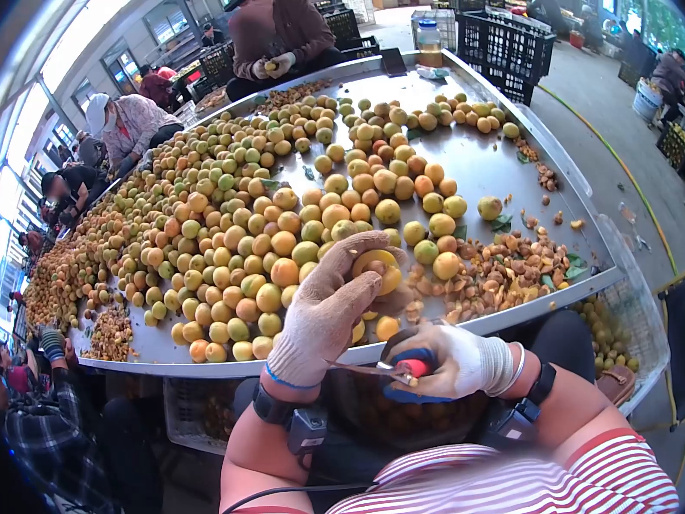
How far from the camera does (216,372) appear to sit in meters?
0.399

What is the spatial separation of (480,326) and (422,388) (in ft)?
0.529

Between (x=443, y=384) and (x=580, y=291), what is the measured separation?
0.299 metres

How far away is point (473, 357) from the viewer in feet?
0.682

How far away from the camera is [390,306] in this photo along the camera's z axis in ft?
0.848

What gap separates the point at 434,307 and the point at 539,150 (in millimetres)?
452

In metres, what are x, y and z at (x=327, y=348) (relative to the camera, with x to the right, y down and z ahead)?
(-0.014, 0.077, 0.214)

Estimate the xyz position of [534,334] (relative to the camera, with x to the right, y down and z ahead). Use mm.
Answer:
(298, 123, 316)

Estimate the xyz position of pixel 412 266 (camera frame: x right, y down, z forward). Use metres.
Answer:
(0.119, 0.017, 0.437)

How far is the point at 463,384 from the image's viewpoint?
197 mm

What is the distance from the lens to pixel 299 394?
0.240 meters

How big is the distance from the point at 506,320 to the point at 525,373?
4.60 inches

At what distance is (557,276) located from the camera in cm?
32.8

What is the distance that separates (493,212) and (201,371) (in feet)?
1.987

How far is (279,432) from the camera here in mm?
232

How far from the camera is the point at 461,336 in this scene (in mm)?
221

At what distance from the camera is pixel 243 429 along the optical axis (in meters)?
0.245
